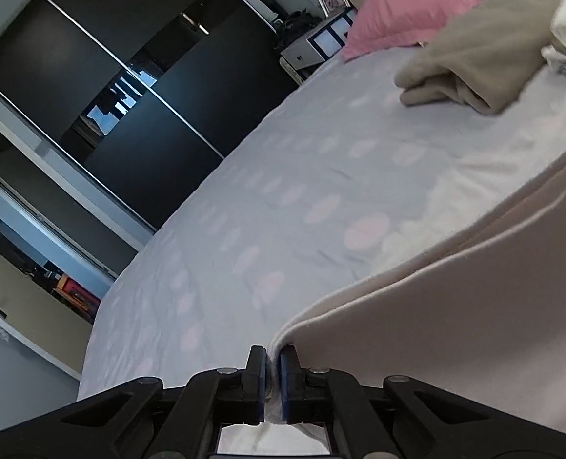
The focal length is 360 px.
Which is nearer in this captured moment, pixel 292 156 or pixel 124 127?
pixel 292 156

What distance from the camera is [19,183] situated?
9.936 feet

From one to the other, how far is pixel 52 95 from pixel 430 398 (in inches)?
106.72

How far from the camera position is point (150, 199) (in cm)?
244.7

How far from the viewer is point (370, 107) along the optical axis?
2.693 feet

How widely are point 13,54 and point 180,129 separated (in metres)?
1.429

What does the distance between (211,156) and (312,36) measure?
44.40 inches

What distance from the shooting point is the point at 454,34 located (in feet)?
1.868

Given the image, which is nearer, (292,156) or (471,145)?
(471,145)

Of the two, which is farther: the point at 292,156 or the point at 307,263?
the point at 292,156

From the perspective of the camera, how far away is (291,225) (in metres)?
0.674

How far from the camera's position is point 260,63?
7.808ft

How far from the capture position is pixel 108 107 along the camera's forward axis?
7.215 feet

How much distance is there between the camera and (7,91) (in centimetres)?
188.7

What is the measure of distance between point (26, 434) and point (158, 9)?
2685 millimetres

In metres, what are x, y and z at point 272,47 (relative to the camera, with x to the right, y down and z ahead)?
(-0.072, -1.309, 2.370)

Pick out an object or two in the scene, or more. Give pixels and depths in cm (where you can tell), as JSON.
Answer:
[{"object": "cream garment", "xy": [492, 313]}, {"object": "bed", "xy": [273, 197], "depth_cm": 83.6}, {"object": "folded beige garment", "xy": [468, 65], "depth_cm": 46.8}]

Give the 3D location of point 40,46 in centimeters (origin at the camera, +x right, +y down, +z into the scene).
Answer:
(-165.7, -133.4, 187.3)
